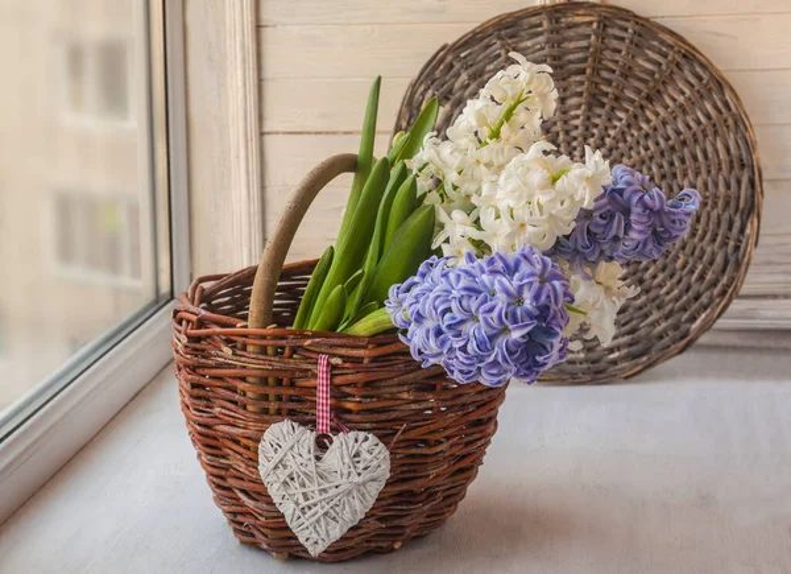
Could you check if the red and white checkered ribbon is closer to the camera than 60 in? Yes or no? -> Yes
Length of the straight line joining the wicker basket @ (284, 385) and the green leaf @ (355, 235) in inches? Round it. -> Around 5 in
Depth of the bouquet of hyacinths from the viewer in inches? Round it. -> Around 41 in
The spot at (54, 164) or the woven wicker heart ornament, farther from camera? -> The spot at (54, 164)
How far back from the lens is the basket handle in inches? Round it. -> Around 44 in
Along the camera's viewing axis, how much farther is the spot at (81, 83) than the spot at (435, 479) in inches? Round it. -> Around 13 in
